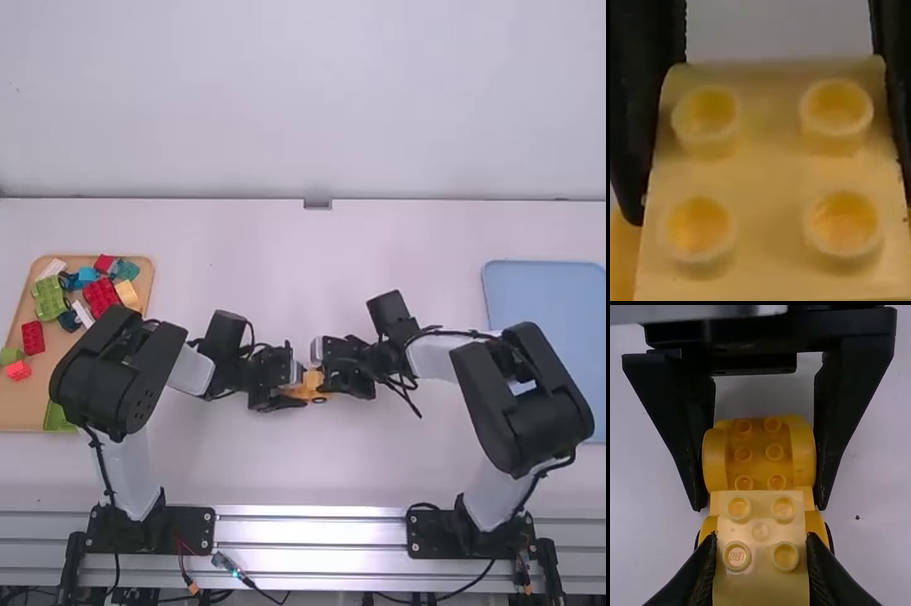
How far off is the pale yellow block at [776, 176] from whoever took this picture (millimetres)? 75
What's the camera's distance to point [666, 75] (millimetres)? 89
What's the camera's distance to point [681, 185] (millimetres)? 76
